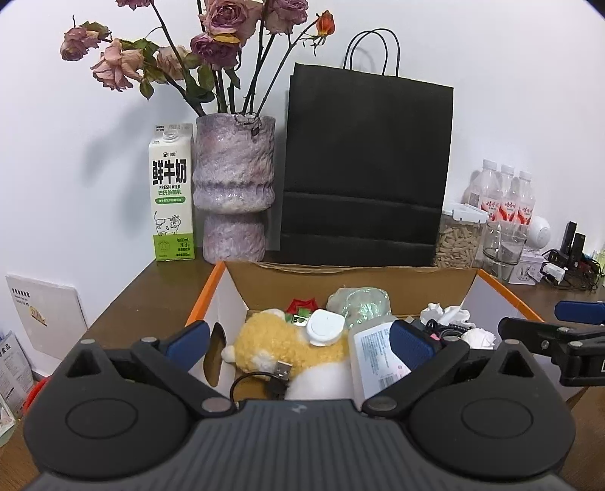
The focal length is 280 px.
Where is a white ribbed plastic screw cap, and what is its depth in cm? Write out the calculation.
Position in the image: (324, 324)
Edge pixels: (319, 346), (329, 311)
Apparent size = √((329 - 319)² + (346 - 311)²) = 36 px
Physical size ≈ 2.8 cm
Distance from the camera = focal length · physical size / apparent size = 280 · 2.8 / 36 = 21.8 cm
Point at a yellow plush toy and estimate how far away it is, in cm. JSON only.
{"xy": [265, 342], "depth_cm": 21.5}
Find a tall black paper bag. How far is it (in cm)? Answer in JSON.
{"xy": [368, 140], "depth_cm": 38.7}
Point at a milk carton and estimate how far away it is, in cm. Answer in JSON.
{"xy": [171, 166], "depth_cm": 40.7}
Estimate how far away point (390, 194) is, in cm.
41.3
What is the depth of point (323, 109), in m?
0.37
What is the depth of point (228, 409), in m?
0.06
